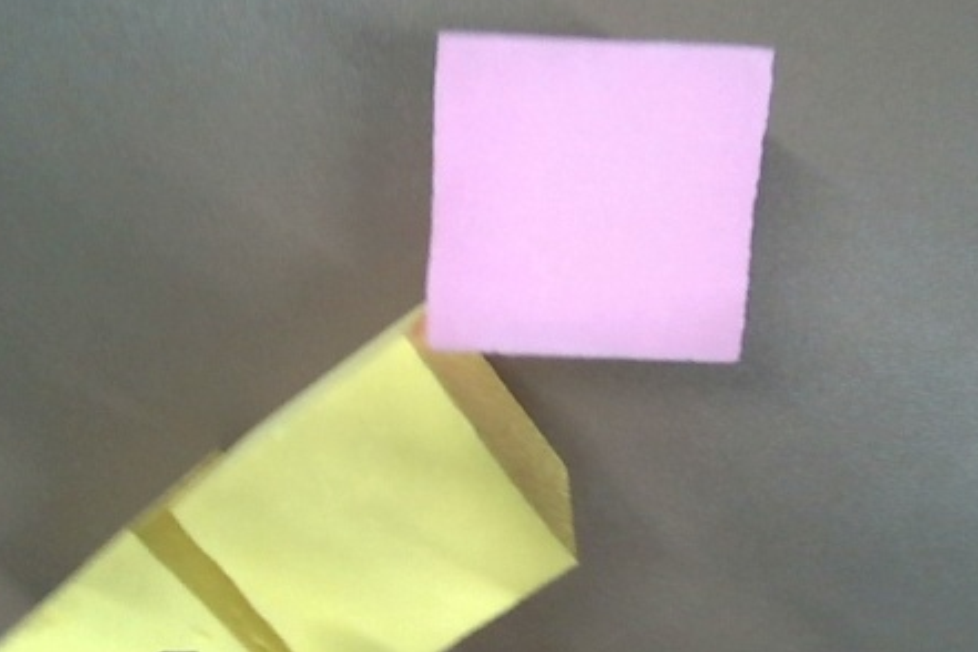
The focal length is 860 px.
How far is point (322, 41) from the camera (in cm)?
21.4
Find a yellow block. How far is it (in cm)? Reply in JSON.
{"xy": [393, 508], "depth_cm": 17.7}
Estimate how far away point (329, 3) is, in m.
0.212
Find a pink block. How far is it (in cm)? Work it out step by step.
Position in the image: (595, 160)
Edge pixels: (434, 190), (753, 205)
Size in the image = √((753 − 434)² + (205 − 190)²) = 319 px
True size ≈ 6.0 cm
Depth = focal length × true size ÷ size in the image = 860 × 6.0 ÷ 319 = 16.2 cm
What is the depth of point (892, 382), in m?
0.230
